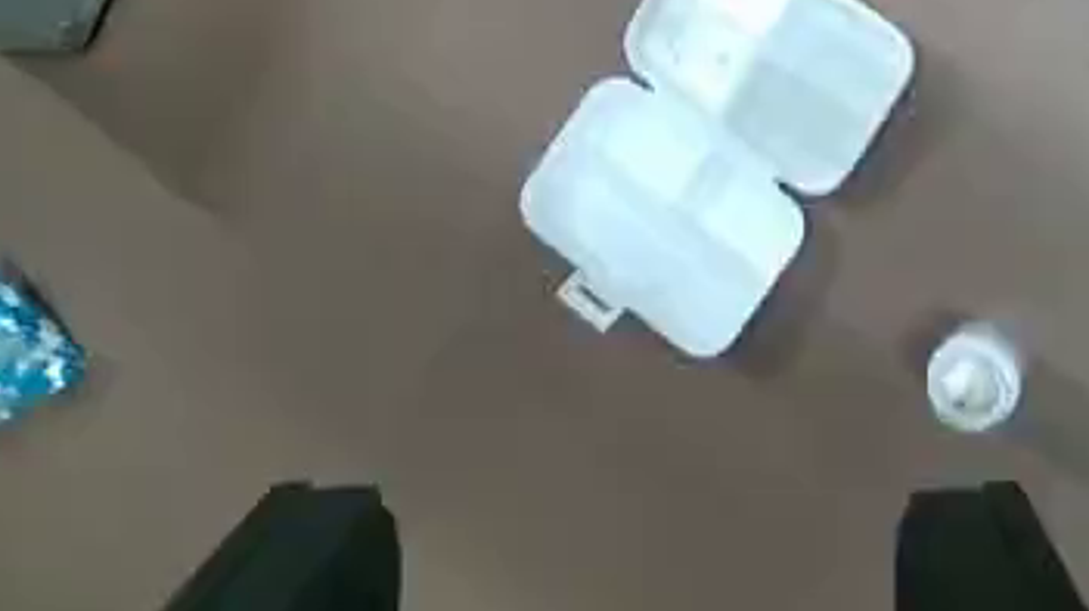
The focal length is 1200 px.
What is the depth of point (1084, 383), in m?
0.455
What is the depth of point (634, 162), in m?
0.496
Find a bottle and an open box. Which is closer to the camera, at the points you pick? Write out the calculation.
Bottle: pixel (972, 373), depth ~ 42.7 cm
Open box: pixel (721, 141), depth ~ 48.5 cm
Depths: 42.7 < 48.5
Answer: bottle
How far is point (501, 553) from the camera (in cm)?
53.7
